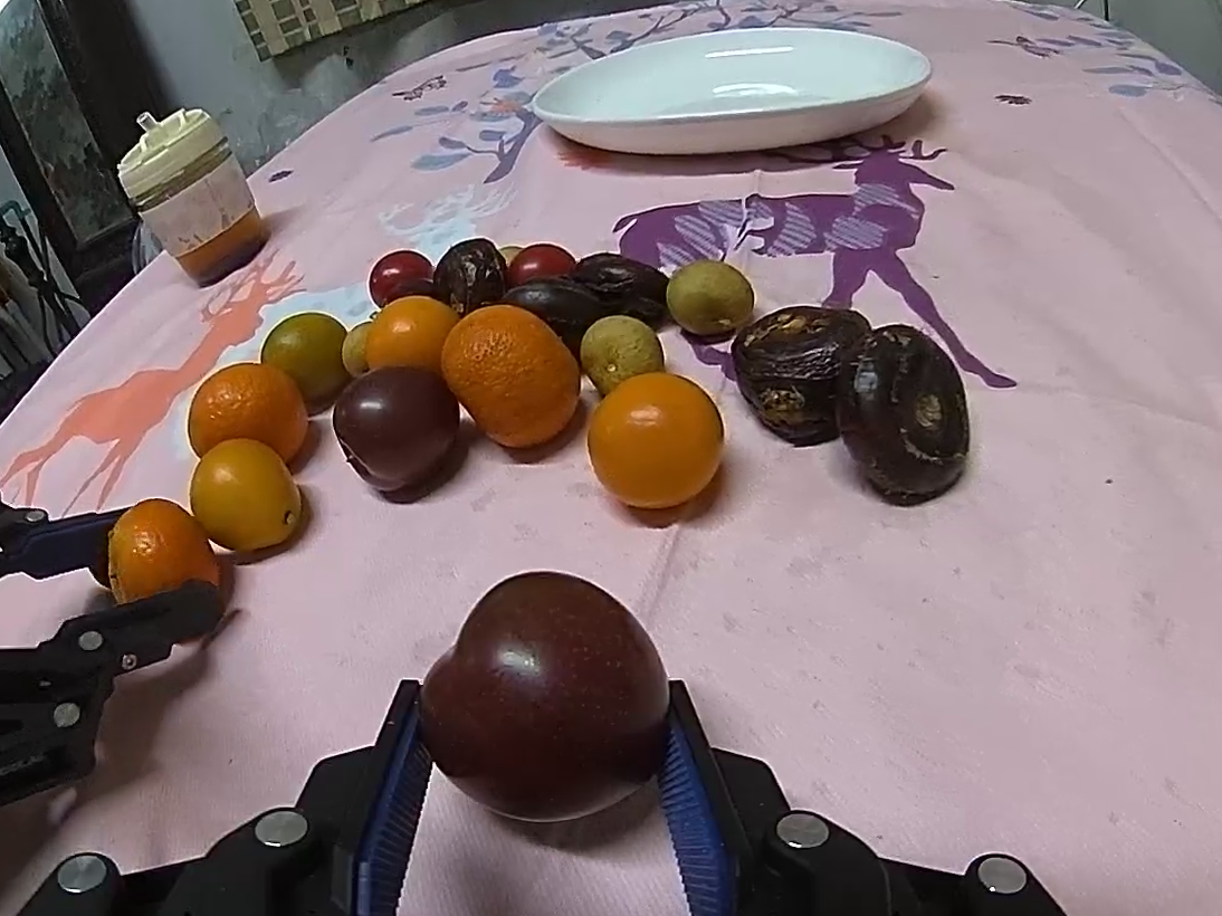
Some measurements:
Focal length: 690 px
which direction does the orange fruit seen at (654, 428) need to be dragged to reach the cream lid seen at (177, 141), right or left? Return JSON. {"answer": "left"}
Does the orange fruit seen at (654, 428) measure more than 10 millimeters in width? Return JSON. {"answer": true}
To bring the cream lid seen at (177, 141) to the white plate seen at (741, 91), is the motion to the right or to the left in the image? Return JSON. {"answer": "right"}
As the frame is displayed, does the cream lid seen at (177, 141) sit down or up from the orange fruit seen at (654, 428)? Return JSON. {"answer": "up"}
